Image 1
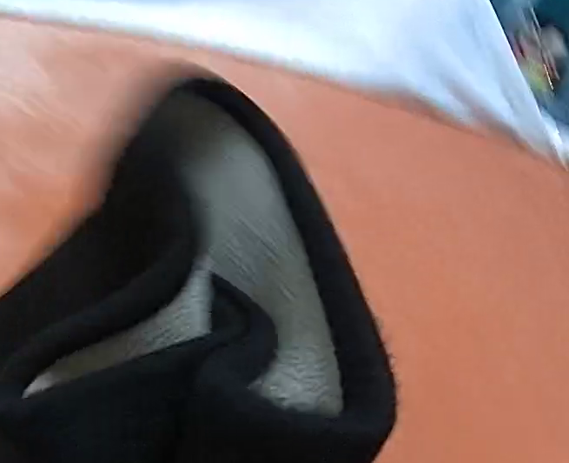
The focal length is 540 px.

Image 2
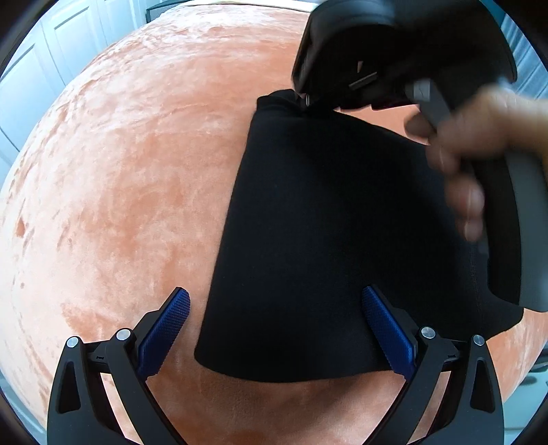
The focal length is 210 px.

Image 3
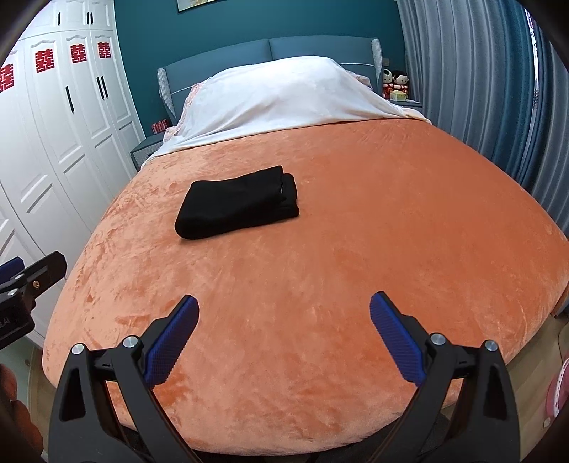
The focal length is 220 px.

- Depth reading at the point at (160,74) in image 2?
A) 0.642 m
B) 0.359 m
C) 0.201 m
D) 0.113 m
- C
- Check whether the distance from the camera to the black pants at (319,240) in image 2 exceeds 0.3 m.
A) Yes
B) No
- B
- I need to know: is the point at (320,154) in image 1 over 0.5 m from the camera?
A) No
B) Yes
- B
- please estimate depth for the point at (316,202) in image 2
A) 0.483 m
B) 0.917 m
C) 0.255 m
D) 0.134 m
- D
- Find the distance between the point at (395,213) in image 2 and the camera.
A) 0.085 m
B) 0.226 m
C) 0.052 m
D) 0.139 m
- D
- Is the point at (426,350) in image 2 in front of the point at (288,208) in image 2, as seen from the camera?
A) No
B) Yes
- B
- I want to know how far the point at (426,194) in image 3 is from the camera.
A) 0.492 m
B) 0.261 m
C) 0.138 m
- A
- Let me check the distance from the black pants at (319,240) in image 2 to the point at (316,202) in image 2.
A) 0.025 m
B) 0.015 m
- A
